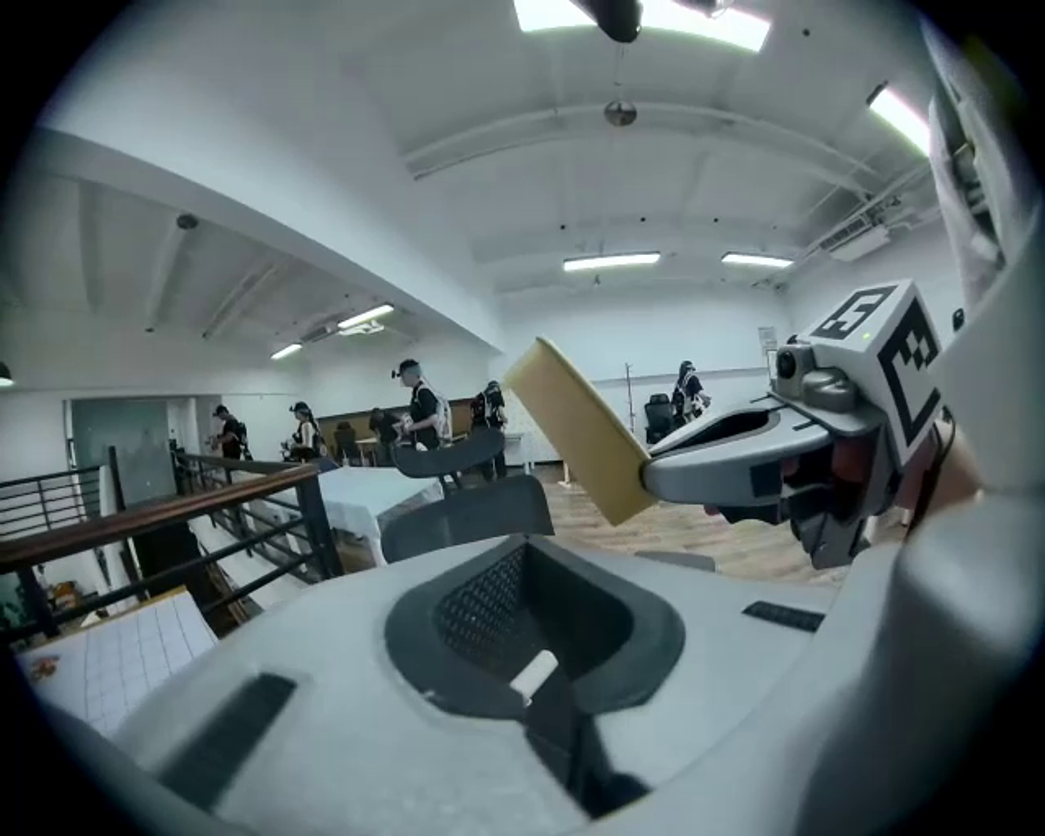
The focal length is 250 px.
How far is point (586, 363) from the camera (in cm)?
420.7
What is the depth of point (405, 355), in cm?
479.9
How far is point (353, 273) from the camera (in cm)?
131.1
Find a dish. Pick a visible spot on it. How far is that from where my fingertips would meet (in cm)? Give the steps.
Where the fingertips would meet: at (538, 529), depth ≈ 11.0 cm
Dish: at (580, 433), depth ≈ 16.5 cm
Ahead = object depth − fingertip depth = 16.5 − 11.0 = 5.5 cm
Right of the fingertips ≈ 3.2 cm
Down from the fingertips ≈ -4.1 cm
Distance = √(ahead² + right² + down²) = √(5.5² + 3.2² + (-4.1)²) = 7.6 cm
